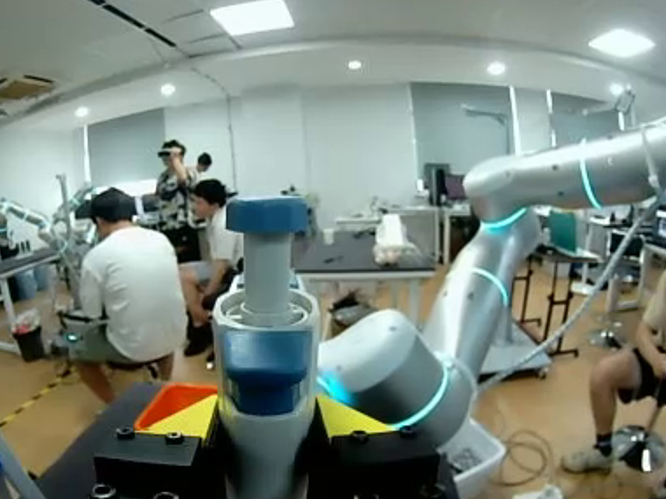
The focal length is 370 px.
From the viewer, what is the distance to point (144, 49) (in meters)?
2.861

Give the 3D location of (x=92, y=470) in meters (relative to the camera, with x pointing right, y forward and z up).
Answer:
(-0.398, 0.459, -0.389)

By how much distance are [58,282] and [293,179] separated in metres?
3.630

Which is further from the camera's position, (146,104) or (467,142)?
(467,142)

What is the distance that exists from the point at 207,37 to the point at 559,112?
17.035 ft

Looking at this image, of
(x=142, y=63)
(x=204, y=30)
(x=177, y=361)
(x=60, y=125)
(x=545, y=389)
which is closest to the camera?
(x=545, y=389)

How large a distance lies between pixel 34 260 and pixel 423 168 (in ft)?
15.938

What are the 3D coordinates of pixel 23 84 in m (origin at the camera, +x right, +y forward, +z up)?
(-3.084, 2.571, 1.794)

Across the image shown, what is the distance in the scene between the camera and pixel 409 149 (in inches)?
199.81

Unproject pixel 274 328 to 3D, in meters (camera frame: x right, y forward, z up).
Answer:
(-0.012, 0.079, -0.017)

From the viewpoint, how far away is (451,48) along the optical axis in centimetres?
335.5

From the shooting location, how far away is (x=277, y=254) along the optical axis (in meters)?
0.080

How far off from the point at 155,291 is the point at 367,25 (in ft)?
9.896

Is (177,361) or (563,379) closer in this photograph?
(563,379)

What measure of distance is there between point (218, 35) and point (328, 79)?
1979 millimetres

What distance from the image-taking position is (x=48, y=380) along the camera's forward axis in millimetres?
1920

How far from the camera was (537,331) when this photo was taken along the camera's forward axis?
2.614m

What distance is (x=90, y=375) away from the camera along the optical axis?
1.485 metres

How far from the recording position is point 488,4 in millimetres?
2412

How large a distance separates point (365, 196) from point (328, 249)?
298.5cm

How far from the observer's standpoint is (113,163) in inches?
198.56

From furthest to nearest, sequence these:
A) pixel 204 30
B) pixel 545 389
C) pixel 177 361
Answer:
pixel 204 30
pixel 177 361
pixel 545 389

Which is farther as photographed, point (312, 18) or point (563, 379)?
point (312, 18)
